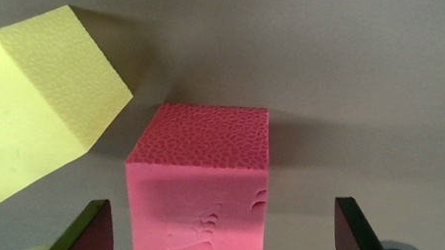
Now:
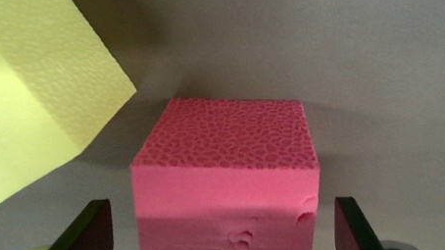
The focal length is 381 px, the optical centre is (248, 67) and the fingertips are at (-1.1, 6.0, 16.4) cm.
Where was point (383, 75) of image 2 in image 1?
[337, 90]
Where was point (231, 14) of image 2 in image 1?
[211, 36]
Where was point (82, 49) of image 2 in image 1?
[89, 65]
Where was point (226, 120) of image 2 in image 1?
[204, 125]
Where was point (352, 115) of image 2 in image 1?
[311, 121]
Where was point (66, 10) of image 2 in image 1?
[76, 32]
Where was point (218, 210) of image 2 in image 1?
[192, 198]
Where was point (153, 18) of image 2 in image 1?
[147, 37]
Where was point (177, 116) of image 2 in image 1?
[165, 120]
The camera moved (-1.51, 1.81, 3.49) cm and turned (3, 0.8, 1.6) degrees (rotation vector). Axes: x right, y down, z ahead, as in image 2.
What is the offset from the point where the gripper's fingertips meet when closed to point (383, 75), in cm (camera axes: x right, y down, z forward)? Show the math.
Same point in image 1: (337, 90)
Lens distortion: small
With the camera's turn undone = (337, 90) rotated by (-3, -0.8, -1.6) degrees = (333, 108)
Shift in x = 333 - 383 = -50 px
Pixels from centre = 333 - 248 = 85 px
Depth = (focal length * move right - pixels from centre * move ahead) / shift = (381 * (-1.51) - 85 * 3.49) / (-50) = (-575.31 - 296.65) / (-50) = -871.96 / (-50) = 17.4 cm
Right of the camera = (x - centre x) * depth / focal length = (383 - 248) * 17.4 / 381 = 6.2 cm
Down from the camera = (y - centre y) * depth / focal length = (75 - 67) * 17.4 / 381 = 0.4 cm
From the fingertips = (right, down, depth) - fingertips = (6.2, 0.4, 17.4) - (-1.1, 6.0, 16.4) = (7.3, -5.6, 1.0) cm
Between the fingers? no
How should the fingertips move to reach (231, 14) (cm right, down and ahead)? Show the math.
Same point in image 1: (211, 36)
Lens distortion: small
With the camera's turn undone = (211, 36) rotated by (-3, -0.8, -1.6) degrees = (205, 57)
Shift in y = 57 - 14 = 43 px
Pixels from centre = 57 - 67 = -10 px
Depth = (focal length * move down - pixels from centre * move ahead) / shift = (381 * 1.81 - (-10) * 3.49) / 43 = (689.61 - (-34.9)) / 43 = 724.51 / 43 = 16.8 cm
Right of the camera = (x - centre x) * depth / focal length = (231 - 248) * 16.8 / 381 = -0.7 cm
Down from the camera = (y - centre y) * depth / focal length = (14 - 67) * 16.8 / 381 = -2.3 cm
From the fingertips = (right, down, depth) - fingertips = (-0.7, -2.3, 16.8) - (-1.1, 6.0, 16.4) = (0.4, -8.3, 0.4) cm
Between the fingers? no
